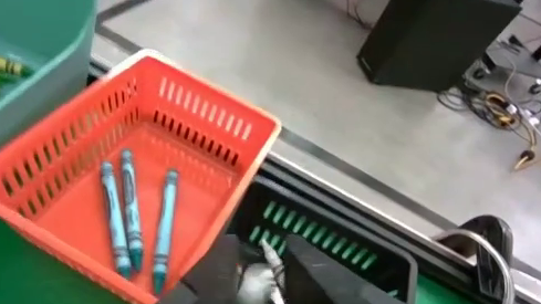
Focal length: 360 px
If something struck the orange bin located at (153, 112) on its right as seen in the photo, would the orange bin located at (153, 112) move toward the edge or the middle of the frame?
The edge.
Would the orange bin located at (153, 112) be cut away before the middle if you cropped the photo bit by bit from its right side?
No.
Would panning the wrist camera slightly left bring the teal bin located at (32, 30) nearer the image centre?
Yes.
